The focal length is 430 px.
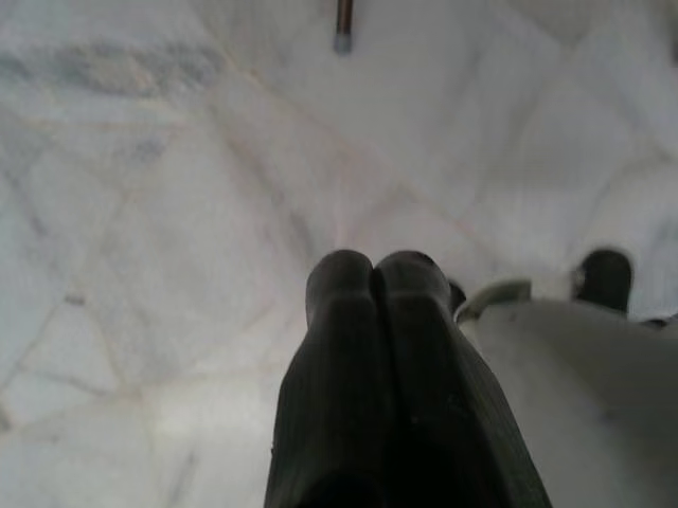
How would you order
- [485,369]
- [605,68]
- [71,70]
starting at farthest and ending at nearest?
1. [71,70]
2. [605,68]
3. [485,369]

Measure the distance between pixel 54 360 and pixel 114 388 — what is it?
103 millimetres

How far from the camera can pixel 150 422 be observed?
2.059 ft

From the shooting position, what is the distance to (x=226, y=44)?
594 mm

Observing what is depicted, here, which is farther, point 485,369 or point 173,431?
point 173,431

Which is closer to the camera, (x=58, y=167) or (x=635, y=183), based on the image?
(x=635, y=183)

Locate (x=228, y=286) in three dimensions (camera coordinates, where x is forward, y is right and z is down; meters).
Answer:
(0.609, -0.163, 0.047)

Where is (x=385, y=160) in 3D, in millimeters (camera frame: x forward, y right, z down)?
(584, 58, -128)

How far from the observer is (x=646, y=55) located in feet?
1.838

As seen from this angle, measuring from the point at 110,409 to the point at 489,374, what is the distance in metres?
0.707

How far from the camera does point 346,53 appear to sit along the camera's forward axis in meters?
0.581

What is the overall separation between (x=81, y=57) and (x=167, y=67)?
133 millimetres

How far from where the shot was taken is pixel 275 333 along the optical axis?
0.607m

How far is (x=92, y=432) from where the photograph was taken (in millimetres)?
636

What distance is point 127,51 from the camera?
1.989 ft

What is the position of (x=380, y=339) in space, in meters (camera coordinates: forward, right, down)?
(0.065, 0.006, 0.013)

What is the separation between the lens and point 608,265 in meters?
0.575

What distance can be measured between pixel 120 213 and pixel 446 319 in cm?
64.8

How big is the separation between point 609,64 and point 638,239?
0.781 ft

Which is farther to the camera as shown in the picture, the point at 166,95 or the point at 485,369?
the point at 166,95

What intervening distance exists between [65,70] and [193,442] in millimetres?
575

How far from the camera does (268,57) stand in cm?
58.9

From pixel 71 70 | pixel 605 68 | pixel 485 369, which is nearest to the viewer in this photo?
pixel 485 369
